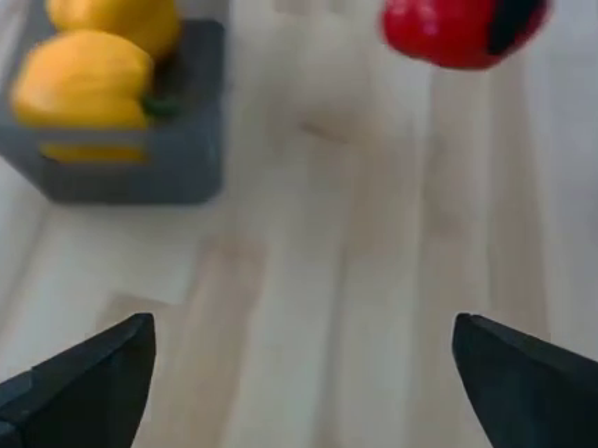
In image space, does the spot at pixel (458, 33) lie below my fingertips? No.
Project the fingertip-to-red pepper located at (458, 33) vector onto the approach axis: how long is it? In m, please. The red pepper located at (458, 33): 0.157 m.
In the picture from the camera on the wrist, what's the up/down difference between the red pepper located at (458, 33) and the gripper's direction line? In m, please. 0.084 m up relative to the gripper axis.
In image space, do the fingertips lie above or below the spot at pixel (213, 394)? The fingertips appear above the spot at pixel (213, 394) in the photo.
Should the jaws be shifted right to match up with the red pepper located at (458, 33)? yes
